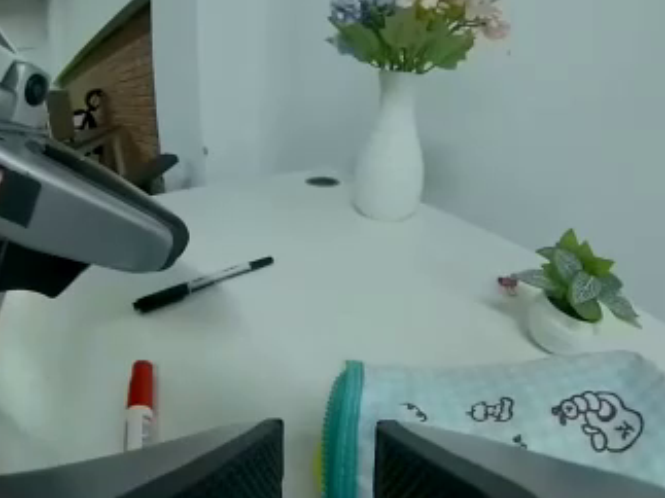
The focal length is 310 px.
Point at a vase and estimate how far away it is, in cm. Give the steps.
Location: (390, 167)
Opposite edges: (365, 146), (418, 146)
Size in the image = 418 − 365 = 53 px
Physical size ≈ 7.2 cm
Depth = focal length × physical size ÷ size in the image = 310 × 7.2 ÷ 53 = 42.1 cm
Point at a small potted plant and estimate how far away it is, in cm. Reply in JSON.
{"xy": [577, 280], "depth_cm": 19.2}
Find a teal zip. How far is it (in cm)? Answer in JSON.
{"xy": [334, 453], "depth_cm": 13.2}
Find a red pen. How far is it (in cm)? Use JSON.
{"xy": [138, 435], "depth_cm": 14.2}
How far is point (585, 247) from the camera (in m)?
0.205
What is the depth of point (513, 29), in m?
0.414
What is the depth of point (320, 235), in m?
0.389
